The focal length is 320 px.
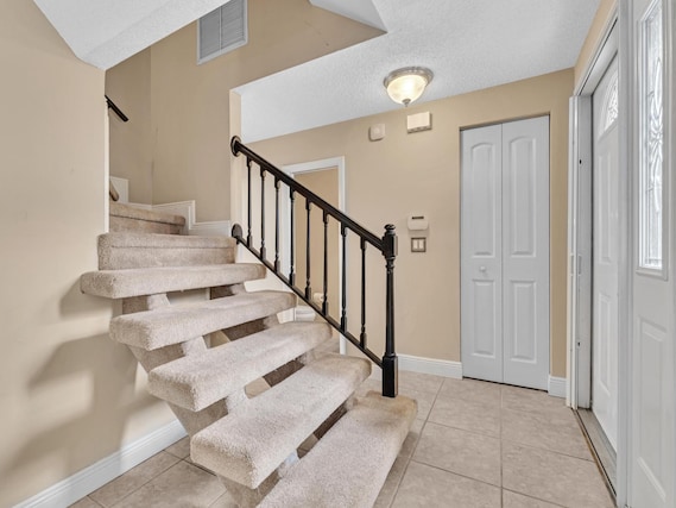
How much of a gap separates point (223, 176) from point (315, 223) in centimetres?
281

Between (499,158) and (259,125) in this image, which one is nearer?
(499,158)

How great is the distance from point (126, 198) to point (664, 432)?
3575 mm

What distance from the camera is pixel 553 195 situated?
2351mm

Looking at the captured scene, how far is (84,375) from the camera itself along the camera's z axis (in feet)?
4.52

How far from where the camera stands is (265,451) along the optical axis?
1.00m

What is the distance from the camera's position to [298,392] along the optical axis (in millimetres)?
1391

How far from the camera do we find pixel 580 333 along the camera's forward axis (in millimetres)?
2112

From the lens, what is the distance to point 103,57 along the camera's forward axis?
4.59 ft

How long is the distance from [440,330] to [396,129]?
1.77 m

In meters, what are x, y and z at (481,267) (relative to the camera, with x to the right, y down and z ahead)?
(1.14, 0.10, 2.59)

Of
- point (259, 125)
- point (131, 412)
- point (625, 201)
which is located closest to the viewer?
point (625, 201)

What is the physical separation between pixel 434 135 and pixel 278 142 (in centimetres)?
160

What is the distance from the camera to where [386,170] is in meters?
2.85

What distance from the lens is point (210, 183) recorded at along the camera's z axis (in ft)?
7.96

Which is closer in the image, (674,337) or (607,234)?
(674,337)

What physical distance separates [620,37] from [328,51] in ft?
4.78

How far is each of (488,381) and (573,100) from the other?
208 cm

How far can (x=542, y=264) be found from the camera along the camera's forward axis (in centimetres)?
242

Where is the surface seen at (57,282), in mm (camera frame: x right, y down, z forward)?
(-1201, 121, 1289)

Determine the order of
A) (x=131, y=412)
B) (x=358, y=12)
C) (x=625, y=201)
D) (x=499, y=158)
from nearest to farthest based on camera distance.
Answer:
(x=625, y=201), (x=131, y=412), (x=358, y=12), (x=499, y=158)

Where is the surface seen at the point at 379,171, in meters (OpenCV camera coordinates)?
(0.37, -0.74, 2.88)

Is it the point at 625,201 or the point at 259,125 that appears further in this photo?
the point at 259,125
